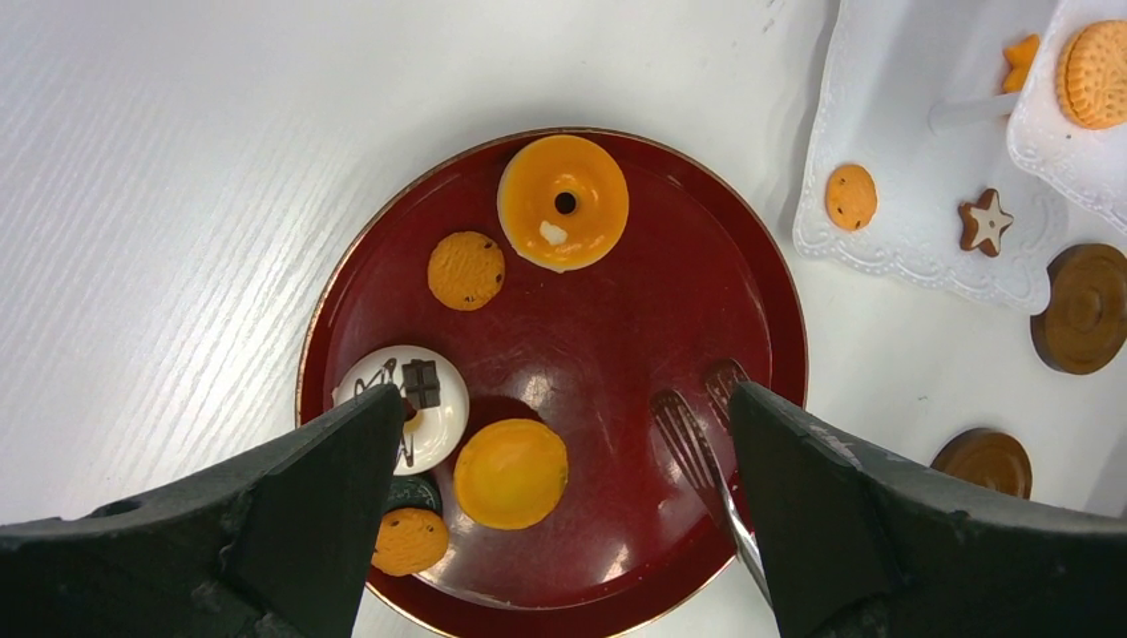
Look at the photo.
would the orange donut near 561,193 be more than 20cm across
Yes or no?
=> No.
Would a 3cm slot accommodate the chip cookie near 467,258 widthwise? Yes or no?
=> No.
Looking at this photo, what's the depth of the chip cookie near 467,258? Tell me briefly.
=> Looking through the camera, the chip cookie near 467,258 is about 30.8cm away.
